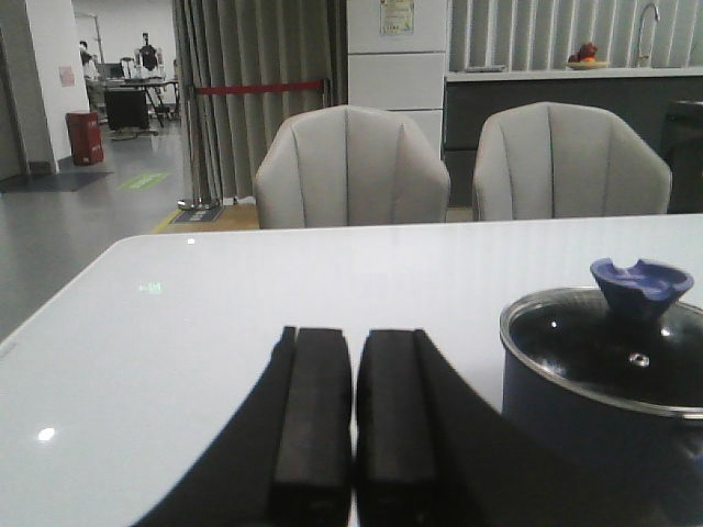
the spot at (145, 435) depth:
41.9 centimetres.
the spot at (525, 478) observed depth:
6.8 centimetres.
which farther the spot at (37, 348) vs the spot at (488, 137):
The spot at (488, 137).
